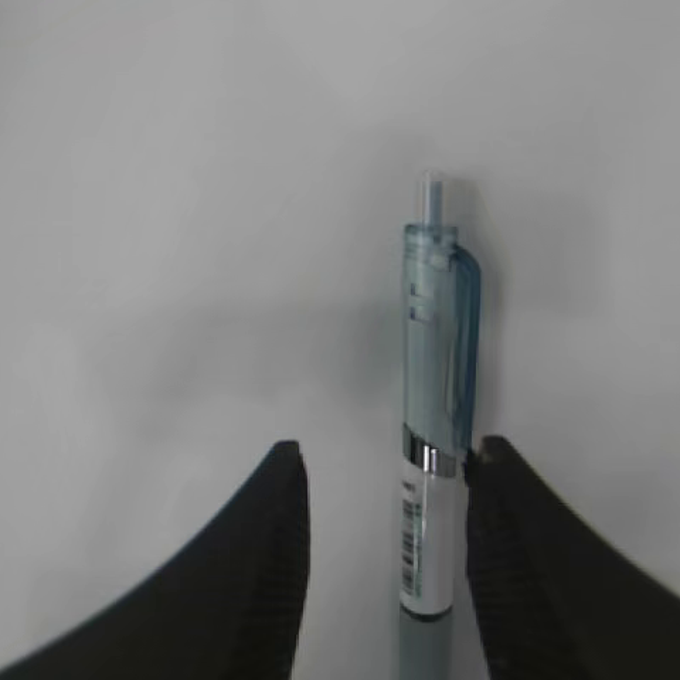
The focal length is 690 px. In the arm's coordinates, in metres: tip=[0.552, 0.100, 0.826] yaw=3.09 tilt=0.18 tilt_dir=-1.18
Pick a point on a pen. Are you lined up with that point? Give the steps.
Pen: pixel (434, 369)
Where the gripper would land: (393, 389)
Offset right in the image ~ 0.009 m
Offset up in the image ~ 0.007 m
Image right, in the arm's axes = (cos(yaw), sin(yaw)) = (cos(3.09), sin(3.09)) = (-0.999, 0.052)
Image up, in the arm's axes = (-sin(yaw), cos(yaw)) = (-0.052, -0.999)
Move = offset right * image right + offset up * image up = 0.009 * (-0.999, 0.052) + 0.007 * (-0.052, -0.999) = (-0.009, -0.007) m
Target = tip + move = (0.552, 0.100) + (-0.009, -0.007) = (0.543, 0.093) m
Length of the move = sqrt((-0.009)**2 + (-0.007)**2) = 0.011 m
Lined up (within 0.02 m)? 0.011 < 0.02, so yes
